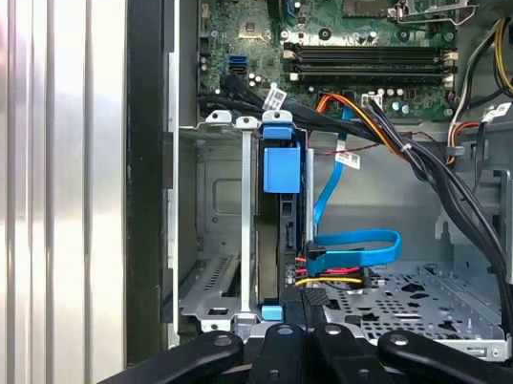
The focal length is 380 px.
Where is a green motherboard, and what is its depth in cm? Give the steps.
Position in the image: (356, 11)
Endpoints: (200, 20), (451, 23)
Size in the image = sqrt((451 - 200)**2 + (23 - 20)**2) = 251 px
True size ~ 23.8 cm
Depth = focal length * true size / size in the image = 380 * 23.8 / 251 = 36.0 cm
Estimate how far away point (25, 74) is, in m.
0.382
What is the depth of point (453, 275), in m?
0.361
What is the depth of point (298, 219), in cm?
22.9
